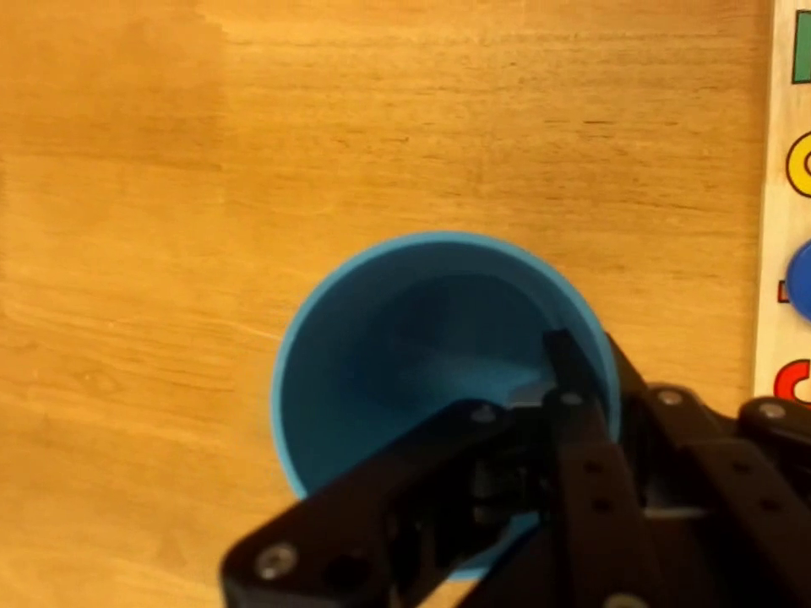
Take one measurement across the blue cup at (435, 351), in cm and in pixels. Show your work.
Real size ≈ 7.8 cm
Edges: (271, 382), (597, 321)
Size in pixels = √((597 − 271)² + (382 − 321)²) = 332 px
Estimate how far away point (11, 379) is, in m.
0.388
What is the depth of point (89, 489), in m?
0.374
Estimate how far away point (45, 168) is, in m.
0.369
